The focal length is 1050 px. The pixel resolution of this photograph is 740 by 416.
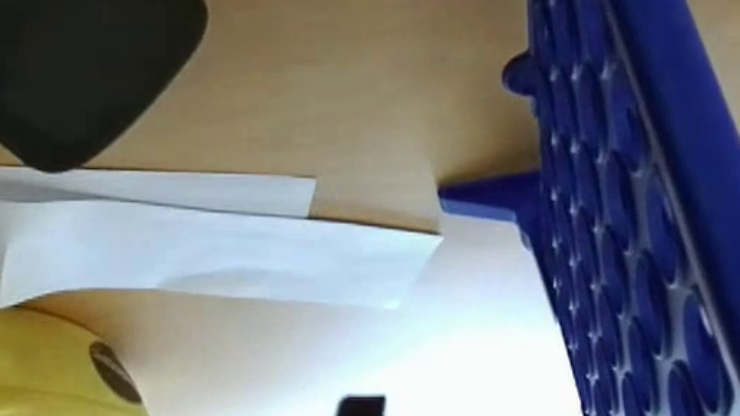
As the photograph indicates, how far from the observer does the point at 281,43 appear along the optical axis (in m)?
0.432

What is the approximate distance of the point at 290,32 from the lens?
0.429m

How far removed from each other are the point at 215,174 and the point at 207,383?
18.7cm

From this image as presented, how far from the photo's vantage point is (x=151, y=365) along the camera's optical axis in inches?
23.54

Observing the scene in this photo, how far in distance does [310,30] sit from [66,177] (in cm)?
12.4

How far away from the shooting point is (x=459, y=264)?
566mm

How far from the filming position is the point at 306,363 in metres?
0.623

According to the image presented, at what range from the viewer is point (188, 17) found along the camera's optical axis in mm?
372

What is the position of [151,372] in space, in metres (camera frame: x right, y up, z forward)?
(-0.122, -0.093, 0.603)

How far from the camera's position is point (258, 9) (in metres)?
0.417

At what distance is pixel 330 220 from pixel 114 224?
100 mm

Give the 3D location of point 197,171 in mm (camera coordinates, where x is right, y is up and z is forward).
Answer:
(-75, 15, 480)

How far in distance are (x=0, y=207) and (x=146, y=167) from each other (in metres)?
0.063

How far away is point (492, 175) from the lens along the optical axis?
0.512 m

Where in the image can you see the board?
(706, 101)
